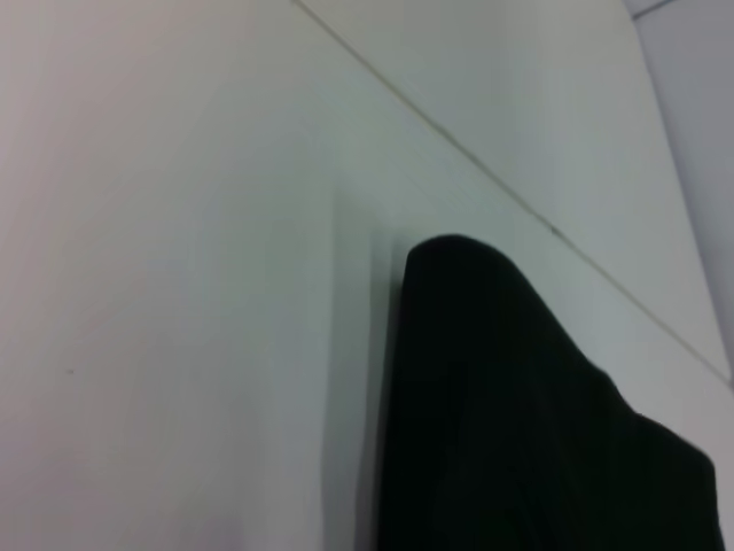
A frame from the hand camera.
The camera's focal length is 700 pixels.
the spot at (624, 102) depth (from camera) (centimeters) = 74.6
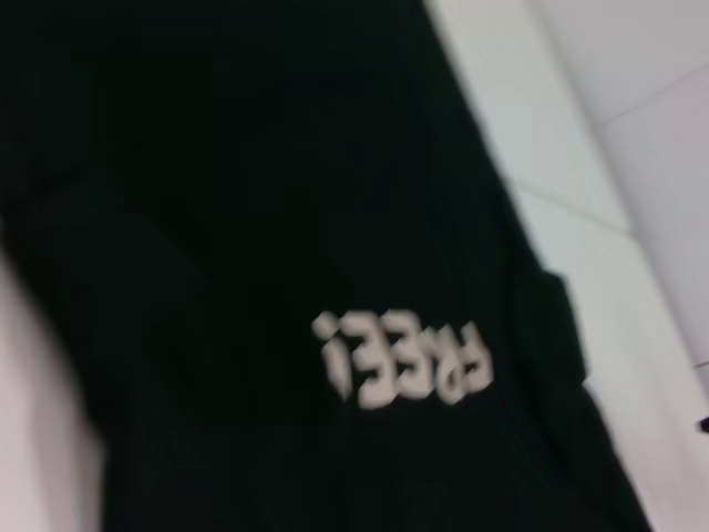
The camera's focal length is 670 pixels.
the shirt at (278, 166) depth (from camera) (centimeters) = 39.0
